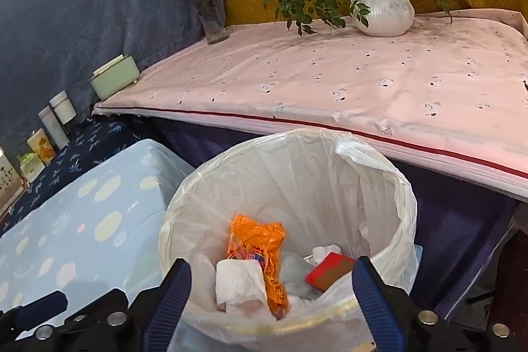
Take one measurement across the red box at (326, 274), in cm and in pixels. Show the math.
Physical size ~ 5.8 cm
Opposite edges: (313, 287), (346, 256)
Size in pixels = sqrt((346 - 313)**2 + (287 - 256)**2) = 45 px
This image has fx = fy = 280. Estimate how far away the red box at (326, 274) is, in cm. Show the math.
Depth = focal length * physical size / size in pixels = 280 * 5.8 / 45 = 36.1 cm
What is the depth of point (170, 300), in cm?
8.7
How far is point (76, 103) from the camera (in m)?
0.889
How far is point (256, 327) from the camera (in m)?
0.169
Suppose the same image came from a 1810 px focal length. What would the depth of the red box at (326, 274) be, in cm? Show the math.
Depth = focal length * physical size / size in pixels = 1810 * 5.8 / 45 = 233.3 cm
